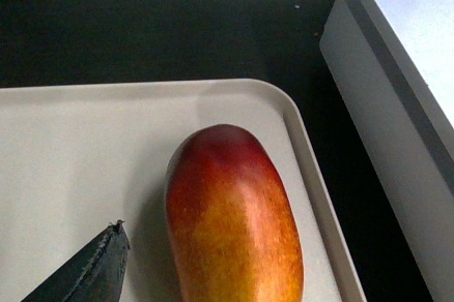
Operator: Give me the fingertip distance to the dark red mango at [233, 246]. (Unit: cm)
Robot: 7.5 cm.
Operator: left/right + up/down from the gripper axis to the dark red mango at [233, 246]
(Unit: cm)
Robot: Left: 1.8 cm; down: 5.5 cm.
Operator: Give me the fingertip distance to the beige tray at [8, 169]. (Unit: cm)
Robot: 20.4 cm.
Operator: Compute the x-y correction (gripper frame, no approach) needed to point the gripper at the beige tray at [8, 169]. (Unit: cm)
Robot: Left: 15.0 cm; down: 6.7 cm.
